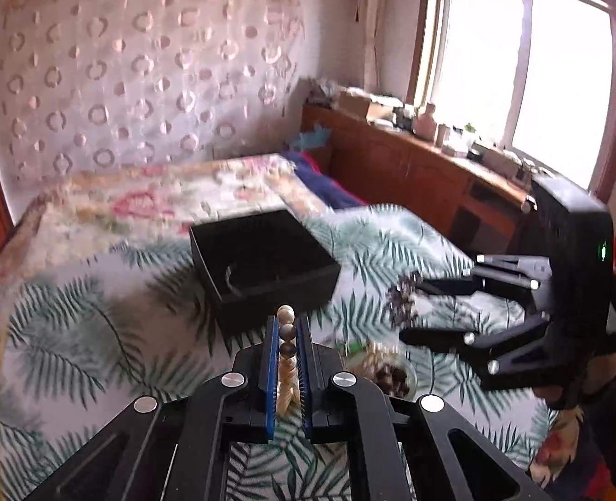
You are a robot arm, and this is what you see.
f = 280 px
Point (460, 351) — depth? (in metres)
0.15 m
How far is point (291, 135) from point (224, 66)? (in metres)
0.80 m
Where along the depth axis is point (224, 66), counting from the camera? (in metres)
1.62 m
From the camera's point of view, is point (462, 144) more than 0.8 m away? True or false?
True
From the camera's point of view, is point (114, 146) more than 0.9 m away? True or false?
True
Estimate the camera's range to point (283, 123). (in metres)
2.09 m
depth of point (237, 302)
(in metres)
0.23 m
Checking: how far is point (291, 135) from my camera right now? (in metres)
2.19 m
